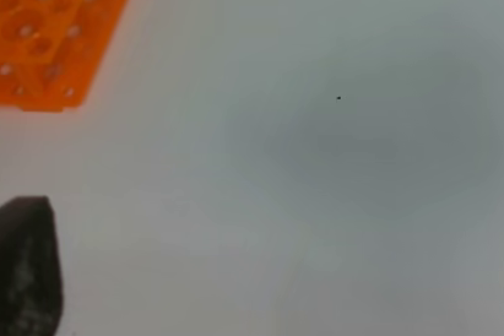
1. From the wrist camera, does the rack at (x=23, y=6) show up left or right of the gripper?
Horizontally, the rack at (x=23, y=6) is offset from the gripper to the left.
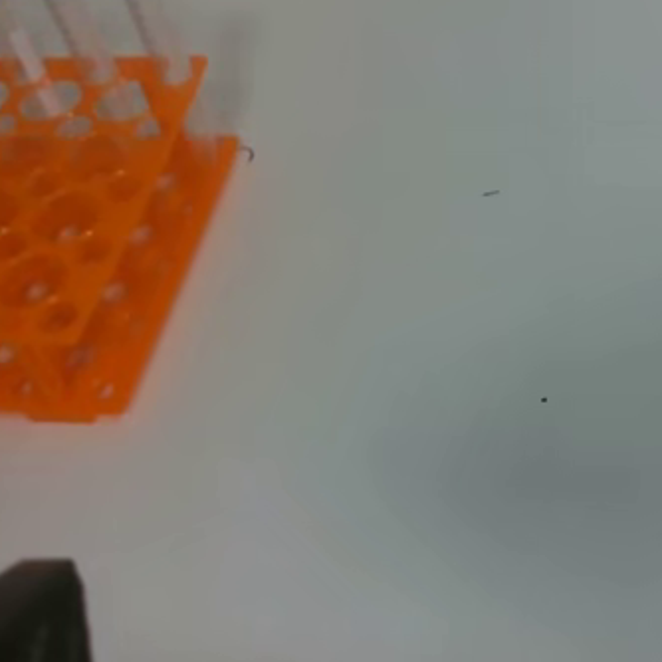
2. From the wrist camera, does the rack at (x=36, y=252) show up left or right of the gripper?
Horizontally, the rack at (x=36, y=252) is offset from the gripper to the left.
